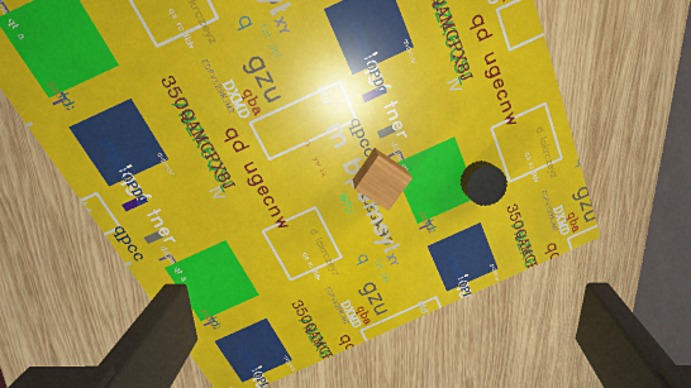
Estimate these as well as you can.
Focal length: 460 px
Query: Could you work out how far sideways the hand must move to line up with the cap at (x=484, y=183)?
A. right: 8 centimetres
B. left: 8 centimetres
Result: A
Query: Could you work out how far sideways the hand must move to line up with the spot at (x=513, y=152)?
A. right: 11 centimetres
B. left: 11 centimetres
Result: A
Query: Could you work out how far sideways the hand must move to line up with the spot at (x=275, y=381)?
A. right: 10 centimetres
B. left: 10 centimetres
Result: B
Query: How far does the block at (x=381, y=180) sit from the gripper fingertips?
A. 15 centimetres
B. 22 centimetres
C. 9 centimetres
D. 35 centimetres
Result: B
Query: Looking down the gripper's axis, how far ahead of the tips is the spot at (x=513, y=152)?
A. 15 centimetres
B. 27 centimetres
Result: B
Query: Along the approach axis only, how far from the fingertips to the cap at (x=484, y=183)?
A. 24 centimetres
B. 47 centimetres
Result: A
